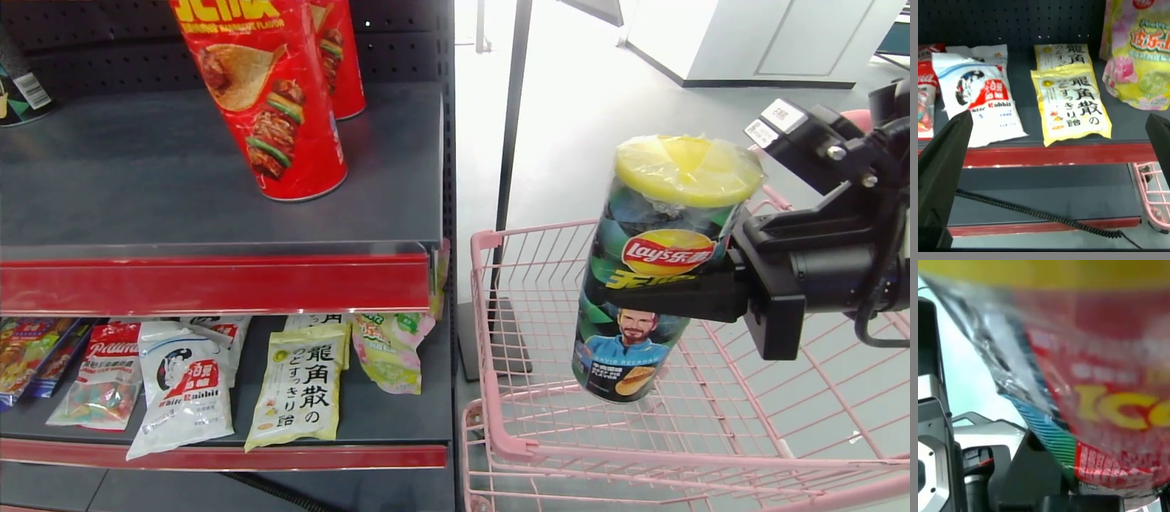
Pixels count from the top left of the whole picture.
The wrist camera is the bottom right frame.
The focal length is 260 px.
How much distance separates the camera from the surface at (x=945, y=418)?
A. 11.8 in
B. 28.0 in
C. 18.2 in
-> C. 18.2 in
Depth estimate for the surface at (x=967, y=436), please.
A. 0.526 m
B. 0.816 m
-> B. 0.816 m
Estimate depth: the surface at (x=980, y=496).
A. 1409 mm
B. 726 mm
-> B. 726 mm
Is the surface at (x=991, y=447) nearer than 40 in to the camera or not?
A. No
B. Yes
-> B. Yes
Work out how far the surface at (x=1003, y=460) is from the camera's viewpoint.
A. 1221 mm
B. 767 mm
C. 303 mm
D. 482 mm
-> B. 767 mm
